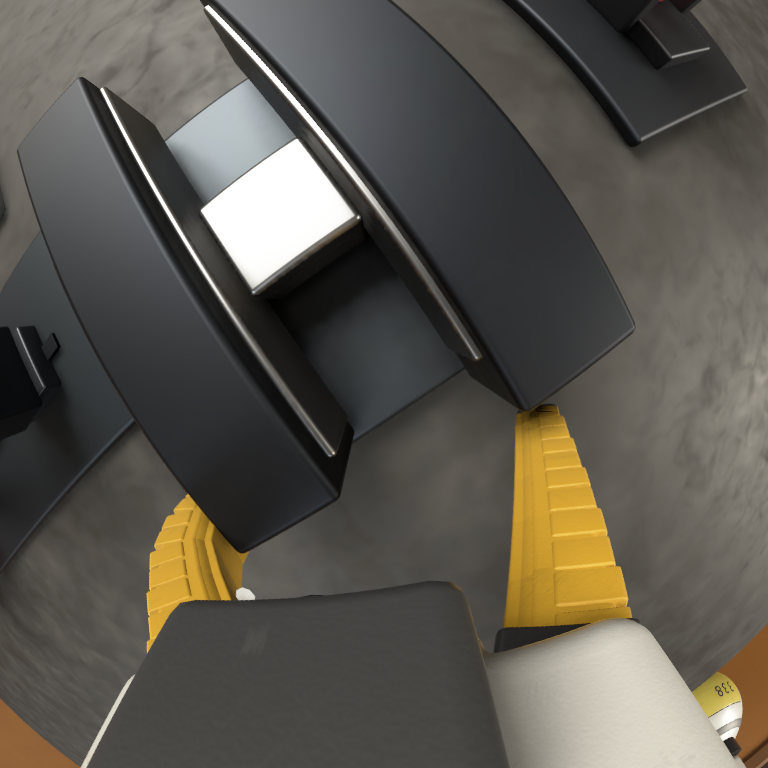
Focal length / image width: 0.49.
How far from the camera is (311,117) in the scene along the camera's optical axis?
9.8 cm

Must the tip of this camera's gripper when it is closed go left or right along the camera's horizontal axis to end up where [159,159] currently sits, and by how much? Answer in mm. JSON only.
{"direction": "left", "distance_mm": 93}

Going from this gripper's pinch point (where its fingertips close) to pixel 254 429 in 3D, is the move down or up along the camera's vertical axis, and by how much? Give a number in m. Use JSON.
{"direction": "up", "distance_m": 0.023}

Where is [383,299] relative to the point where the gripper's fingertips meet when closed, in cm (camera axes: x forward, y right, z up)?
(0.5, 0.0, 7.5)

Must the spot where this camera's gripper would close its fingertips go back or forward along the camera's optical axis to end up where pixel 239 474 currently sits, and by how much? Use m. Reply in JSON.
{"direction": "back", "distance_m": 0.057}

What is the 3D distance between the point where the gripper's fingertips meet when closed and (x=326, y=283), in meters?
0.087

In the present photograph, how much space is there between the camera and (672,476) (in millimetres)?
209

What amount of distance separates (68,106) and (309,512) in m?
0.186

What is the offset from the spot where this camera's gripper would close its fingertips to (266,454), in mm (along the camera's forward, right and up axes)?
(-58, -35, 15)

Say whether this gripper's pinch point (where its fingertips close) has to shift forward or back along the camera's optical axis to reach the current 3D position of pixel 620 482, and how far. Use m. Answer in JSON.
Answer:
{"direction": "forward", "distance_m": 0.043}

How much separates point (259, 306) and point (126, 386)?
0.059 meters

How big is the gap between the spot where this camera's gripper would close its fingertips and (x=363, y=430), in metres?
0.023

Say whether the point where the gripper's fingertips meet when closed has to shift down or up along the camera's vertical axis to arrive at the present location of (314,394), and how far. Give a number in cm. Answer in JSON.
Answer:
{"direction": "up", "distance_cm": 3.2}

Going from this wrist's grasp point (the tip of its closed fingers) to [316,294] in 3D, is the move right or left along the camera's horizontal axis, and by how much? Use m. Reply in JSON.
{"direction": "left", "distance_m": 0.031}

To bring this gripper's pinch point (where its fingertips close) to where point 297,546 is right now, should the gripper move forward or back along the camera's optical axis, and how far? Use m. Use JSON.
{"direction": "forward", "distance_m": 0.047}

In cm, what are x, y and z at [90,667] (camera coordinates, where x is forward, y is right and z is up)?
(24.9, -33.7, -32.5)

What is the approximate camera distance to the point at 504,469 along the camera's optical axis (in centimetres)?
20.5

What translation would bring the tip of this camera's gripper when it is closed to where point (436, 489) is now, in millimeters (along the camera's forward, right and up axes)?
(41, 30, -23)

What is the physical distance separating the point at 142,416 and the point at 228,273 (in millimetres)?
59

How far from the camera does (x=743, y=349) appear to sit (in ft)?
0.634
